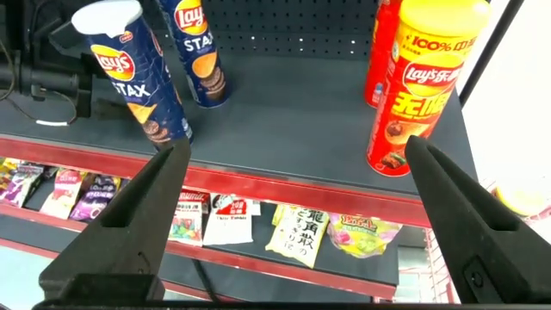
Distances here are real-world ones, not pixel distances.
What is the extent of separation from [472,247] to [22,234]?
5.144ft

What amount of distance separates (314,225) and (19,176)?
1015 millimetres

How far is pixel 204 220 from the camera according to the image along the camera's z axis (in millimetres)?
805

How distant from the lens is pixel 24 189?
0.943m

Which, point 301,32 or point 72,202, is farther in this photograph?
point 72,202

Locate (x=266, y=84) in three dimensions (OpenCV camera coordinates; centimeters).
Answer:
(-1.5, -13.4, 53.0)

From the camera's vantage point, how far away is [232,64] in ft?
1.923

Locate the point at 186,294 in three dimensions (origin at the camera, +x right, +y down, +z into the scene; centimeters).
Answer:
(-34.0, 53.2, 109.8)

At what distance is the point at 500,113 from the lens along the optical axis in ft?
2.638

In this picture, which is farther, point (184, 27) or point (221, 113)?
point (221, 113)

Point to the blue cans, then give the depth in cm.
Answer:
[134,73], 31.5 cm

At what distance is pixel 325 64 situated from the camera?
0.555 m

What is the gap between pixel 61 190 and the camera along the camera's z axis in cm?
91.5

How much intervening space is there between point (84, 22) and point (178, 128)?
6.26 inches

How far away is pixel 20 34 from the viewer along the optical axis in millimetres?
378

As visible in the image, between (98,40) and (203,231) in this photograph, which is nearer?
(98,40)

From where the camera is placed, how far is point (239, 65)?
1.900 feet

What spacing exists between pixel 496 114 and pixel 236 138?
0.794 m
